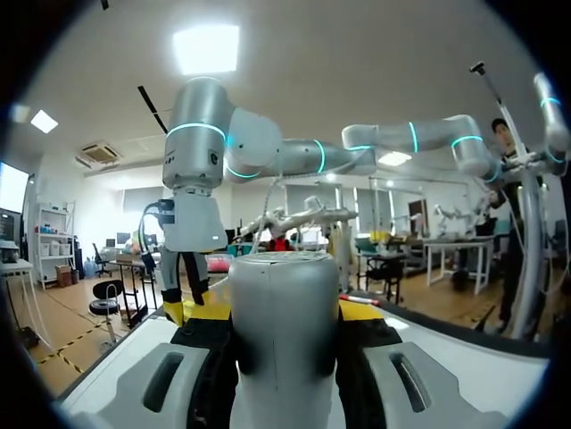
depth offset the spot at pixel x=404, y=206 relative to the probe at x=284, y=303 - 4.53 m
depth offset the spot at pixel x=129, y=193 relative to the spot at pixel x=239, y=172 - 3.37 m
depth offset the spot at pixel x=360, y=234 relative to the spot at pixel x=441, y=288 - 2.83 m
depth offset the spot at pixel x=285, y=135 relative to the spot at pixel x=186, y=316 - 2.76 m
distance between the probe at x=284, y=303 and the spot at pixel x=285, y=135 - 3.29 m
the spot at pixel x=404, y=206 to the spot at pixel x=360, y=234 dist - 1.53 m
